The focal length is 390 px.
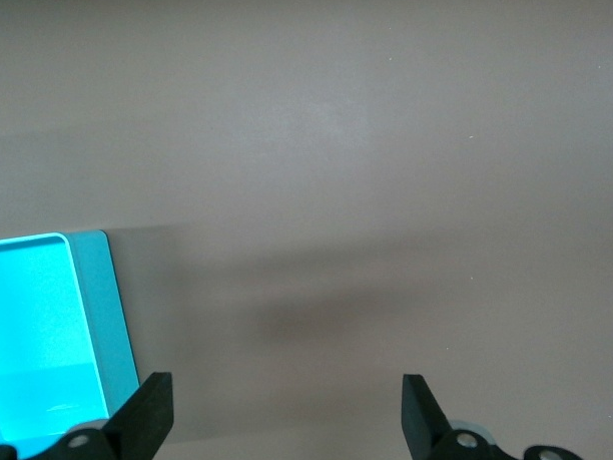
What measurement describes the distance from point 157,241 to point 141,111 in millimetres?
176

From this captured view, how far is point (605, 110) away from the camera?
0.515 metres

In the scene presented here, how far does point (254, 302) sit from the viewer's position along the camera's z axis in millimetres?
562

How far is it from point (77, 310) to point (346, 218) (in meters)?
0.414

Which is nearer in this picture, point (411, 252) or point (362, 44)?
point (362, 44)

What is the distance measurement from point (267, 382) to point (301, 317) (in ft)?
0.379

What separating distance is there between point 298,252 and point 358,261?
0.085 metres

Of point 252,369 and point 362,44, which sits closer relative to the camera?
point 362,44

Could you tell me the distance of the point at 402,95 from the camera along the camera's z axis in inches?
20.28

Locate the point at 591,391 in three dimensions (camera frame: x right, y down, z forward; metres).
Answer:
(0.436, 0.247, 0.578)

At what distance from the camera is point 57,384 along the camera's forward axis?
0.589 meters

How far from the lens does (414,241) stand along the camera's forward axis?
54.6cm

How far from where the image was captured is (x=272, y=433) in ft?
1.952

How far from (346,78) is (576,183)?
35.2cm

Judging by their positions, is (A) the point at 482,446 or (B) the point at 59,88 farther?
(B) the point at 59,88

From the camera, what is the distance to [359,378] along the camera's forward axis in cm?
57.9

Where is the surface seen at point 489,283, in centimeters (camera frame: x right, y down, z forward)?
(26.5, 7.7, 55.4)

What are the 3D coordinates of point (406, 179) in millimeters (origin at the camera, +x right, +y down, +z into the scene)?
(137, -69, 533)

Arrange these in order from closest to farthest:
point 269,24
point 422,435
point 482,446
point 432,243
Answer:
point 482,446
point 422,435
point 269,24
point 432,243

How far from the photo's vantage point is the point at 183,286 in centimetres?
56.0

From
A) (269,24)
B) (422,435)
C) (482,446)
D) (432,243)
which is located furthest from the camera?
(432,243)

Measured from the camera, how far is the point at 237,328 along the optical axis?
22.40 inches

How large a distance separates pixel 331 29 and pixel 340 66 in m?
0.048
